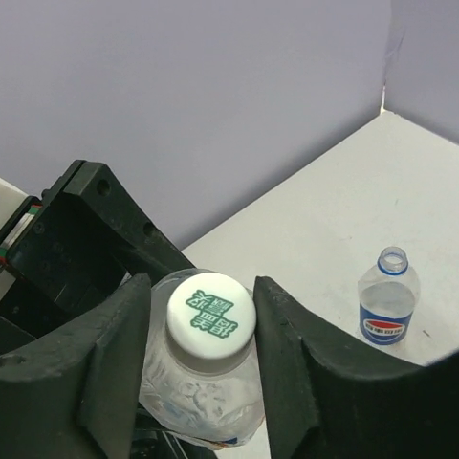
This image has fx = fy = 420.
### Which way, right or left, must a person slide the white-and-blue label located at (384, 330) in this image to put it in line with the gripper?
left

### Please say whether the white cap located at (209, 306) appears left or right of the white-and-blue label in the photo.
left

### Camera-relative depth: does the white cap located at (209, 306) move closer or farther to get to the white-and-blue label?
farther

